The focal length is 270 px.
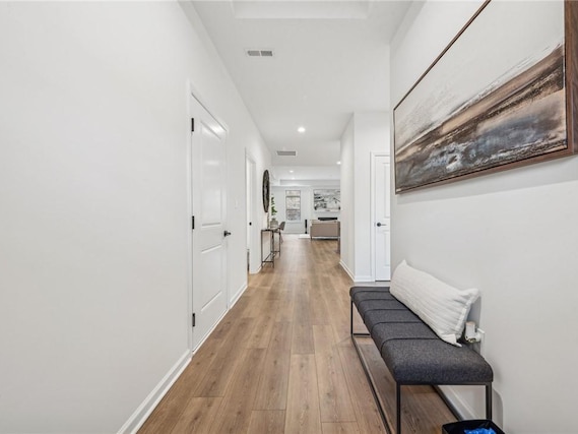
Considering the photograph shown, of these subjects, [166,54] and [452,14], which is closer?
[452,14]

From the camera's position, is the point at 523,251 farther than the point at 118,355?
No

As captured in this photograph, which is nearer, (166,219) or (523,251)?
(523,251)

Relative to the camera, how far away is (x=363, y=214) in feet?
13.7

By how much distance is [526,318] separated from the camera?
994mm

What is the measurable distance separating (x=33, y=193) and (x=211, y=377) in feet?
4.95

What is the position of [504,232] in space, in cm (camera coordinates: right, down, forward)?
(90, 6, 109)

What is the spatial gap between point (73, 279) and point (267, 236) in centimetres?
536

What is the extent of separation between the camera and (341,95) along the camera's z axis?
11.9 ft

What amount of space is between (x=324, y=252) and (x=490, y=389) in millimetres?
6358

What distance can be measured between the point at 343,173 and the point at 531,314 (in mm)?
4475

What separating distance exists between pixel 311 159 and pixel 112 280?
278 inches

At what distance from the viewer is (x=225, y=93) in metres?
3.00

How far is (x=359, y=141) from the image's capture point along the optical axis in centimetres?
419

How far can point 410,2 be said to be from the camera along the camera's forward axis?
2.01 meters

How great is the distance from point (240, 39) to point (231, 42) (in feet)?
0.35

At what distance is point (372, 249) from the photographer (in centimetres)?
416

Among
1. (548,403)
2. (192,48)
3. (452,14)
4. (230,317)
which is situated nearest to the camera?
(548,403)

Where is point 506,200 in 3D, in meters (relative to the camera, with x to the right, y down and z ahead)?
(0.91, -0.07, 1.08)

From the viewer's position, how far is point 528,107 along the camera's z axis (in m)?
0.95

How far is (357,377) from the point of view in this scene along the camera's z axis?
1777 mm

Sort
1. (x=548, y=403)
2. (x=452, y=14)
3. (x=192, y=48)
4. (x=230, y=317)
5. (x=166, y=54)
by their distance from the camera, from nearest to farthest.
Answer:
(x=548, y=403) → (x=452, y=14) → (x=166, y=54) → (x=192, y=48) → (x=230, y=317)

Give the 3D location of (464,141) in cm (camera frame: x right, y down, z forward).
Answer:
(90, -38, 133)
